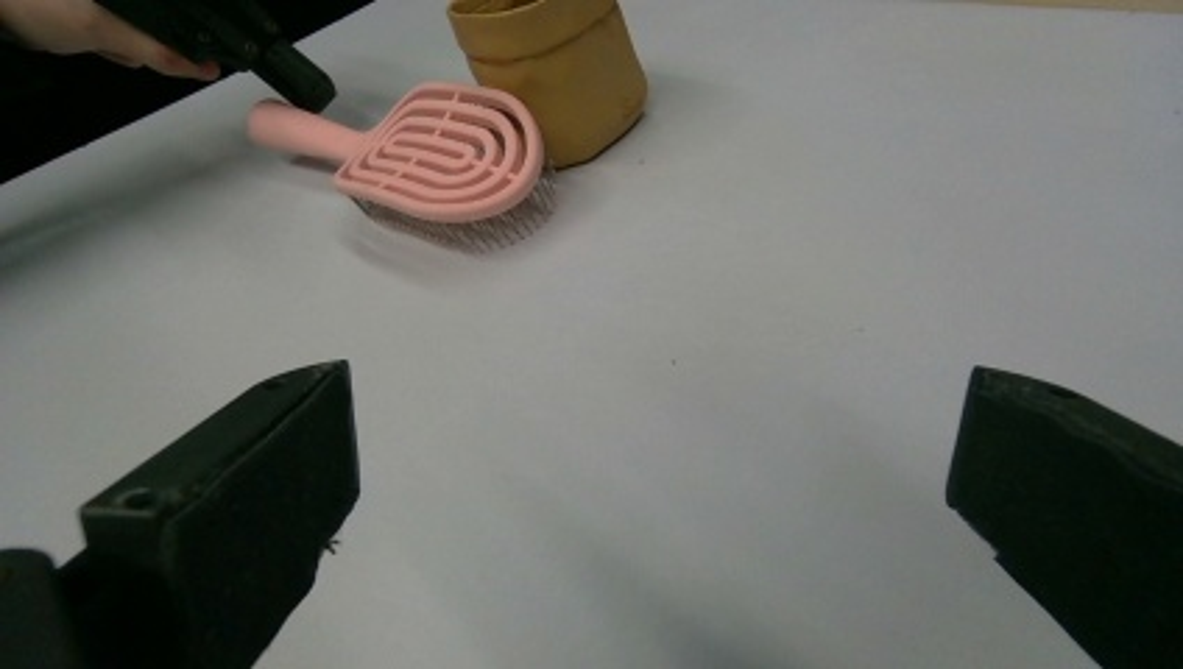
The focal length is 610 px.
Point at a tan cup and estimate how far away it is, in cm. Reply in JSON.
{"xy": [548, 48], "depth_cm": 25.8}
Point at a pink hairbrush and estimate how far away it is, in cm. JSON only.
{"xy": [445, 174], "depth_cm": 26.0}
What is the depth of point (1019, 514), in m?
0.079
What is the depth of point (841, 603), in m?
0.141
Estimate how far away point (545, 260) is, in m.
0.255
